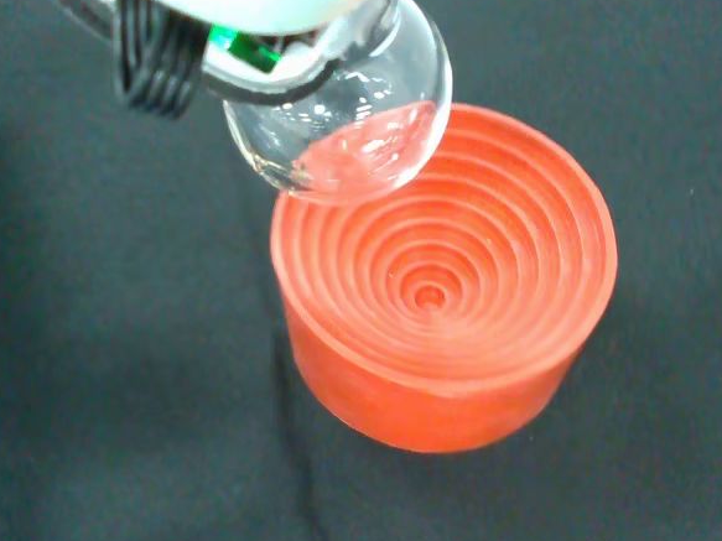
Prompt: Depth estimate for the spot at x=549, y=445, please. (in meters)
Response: 0.231 meters.

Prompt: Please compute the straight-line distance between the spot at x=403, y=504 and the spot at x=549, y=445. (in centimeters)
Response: 4.8 centimeters.

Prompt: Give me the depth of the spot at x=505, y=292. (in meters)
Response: 0.224 meters.

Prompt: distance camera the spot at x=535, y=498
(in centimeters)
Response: 22.3 centimeters.

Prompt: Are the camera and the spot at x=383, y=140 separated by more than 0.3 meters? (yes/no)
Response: No.

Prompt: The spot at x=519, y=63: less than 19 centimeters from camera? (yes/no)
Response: No.

